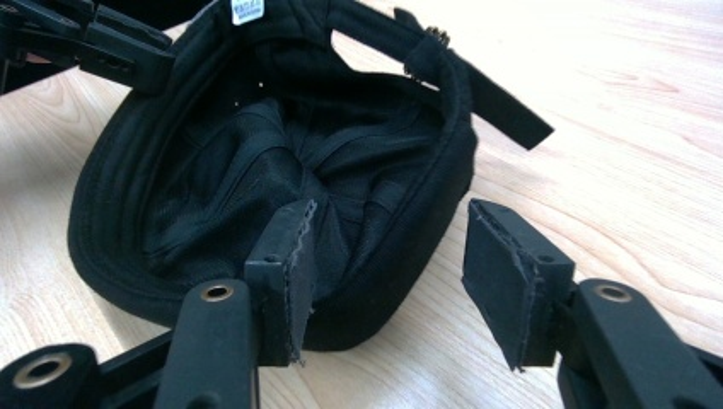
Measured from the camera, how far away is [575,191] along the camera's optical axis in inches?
7.54

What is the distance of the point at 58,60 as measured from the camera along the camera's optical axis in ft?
0.557

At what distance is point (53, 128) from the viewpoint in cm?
27.4

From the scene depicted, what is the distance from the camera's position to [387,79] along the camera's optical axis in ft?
0.672

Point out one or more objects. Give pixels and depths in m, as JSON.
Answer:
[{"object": "cap", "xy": [258, 171], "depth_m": 0.177}]

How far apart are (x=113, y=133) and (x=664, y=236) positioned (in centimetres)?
27.5

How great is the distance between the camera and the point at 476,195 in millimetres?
195

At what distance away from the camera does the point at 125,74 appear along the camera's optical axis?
0.182 metres

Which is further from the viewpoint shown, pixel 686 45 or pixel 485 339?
pixel 686 45

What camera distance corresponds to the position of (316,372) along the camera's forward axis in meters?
0.141

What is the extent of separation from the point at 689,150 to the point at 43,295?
343mm

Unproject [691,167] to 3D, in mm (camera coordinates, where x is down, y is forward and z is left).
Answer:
(-19, 197, -177)

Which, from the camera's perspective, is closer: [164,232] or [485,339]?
[485,339]

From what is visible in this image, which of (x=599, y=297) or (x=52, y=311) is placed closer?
(x=599, y=297)

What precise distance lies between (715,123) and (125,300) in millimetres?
316

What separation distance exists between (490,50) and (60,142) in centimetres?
33.1

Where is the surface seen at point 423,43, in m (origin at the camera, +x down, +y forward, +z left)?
(-0.076, 0.175, -0.030)

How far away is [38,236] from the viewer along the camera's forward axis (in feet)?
0.662
